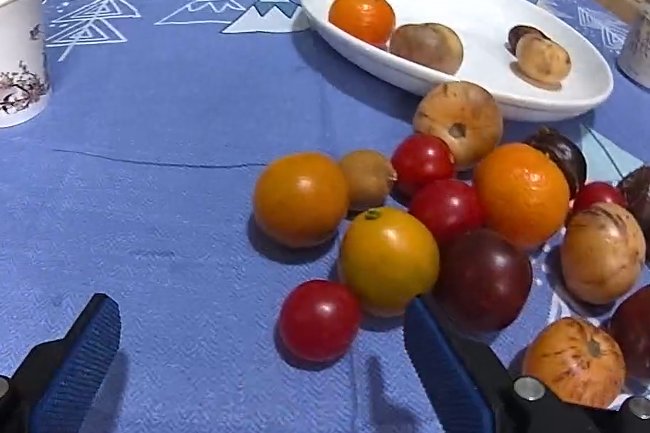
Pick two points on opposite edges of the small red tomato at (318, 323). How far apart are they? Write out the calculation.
Actual size ≈ 2.6 cm
Edge pixels: (280, 310), (356, 336)
Apparent size = √((356 − 280)² + (336 − 310)²) = 80 px
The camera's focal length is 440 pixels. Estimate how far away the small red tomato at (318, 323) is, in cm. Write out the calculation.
Distance = focal length × actual size / apparent size = 440 × 2.6 / 80 = 14.3 cm
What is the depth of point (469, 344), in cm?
8.5
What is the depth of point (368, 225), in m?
0.146
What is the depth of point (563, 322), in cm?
12.0
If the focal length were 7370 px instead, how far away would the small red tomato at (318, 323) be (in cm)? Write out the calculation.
Distance = focal length × actual size / apparent size = 7370 × 2.6 / 80 = 239.5 cm
